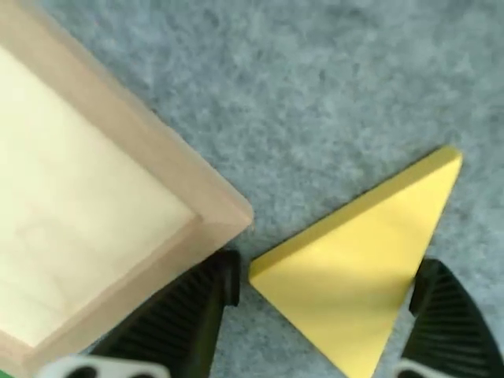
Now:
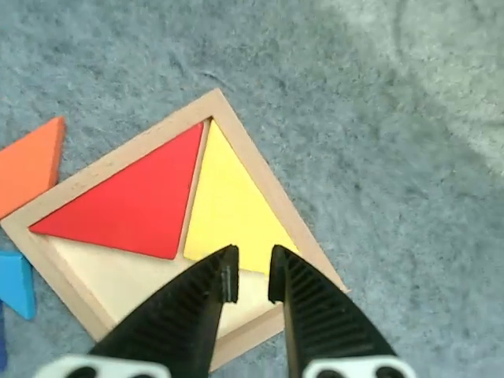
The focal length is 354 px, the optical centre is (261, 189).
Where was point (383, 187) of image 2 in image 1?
[274, 11]
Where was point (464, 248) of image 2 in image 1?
[466, 125]
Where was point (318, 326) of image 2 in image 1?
on the gripper
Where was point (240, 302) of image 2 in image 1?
[80, 251]
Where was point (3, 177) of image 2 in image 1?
out of view
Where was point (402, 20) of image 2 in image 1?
out of view
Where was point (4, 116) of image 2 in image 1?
out of view
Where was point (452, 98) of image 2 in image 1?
out of view
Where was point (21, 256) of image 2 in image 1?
out of view
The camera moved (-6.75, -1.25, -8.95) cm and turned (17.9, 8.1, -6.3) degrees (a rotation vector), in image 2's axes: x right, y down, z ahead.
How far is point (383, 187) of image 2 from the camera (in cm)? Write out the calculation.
Same point in image 1: (274, 11)
Lens distortion: small
Corrected for the turn = (274, 11) rotated by (-17.9, -8.1, 6.3) degrees = (237, 134)
Parallax in x = 237 - 383 = -146 px
Pixels from centre = 237 - 261 = -24 px
Depth = (focal length × move right - pixels from centre × move ahead) / parallax = (354 × (-6.75) - (-24) × (-8.95)) / (-146) = (-2389.5 - 214.8) / (-146) = -2604.3 / (-146) = 17.8 cm
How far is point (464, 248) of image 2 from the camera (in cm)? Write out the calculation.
Same point in image 1: (466, 125)
Lens distortion: small
Corrected for the turn = (466, 125) rotated by (-17.9, -8.1, 6.3) degrees = (403, 256)
Parallax in x = 403 - 464 = -61 px
Pixels from centre = 403 - 261 = 142 px
Depth = (focal length × move right - pixels from centre × move ahead) / parallax = (354 × (-6.75) - 142 × (-8.95)) / (-61) = (-2389.5 - (-1270.9)) / (-61) = -1118.6 / (-61) = 18.3 cm
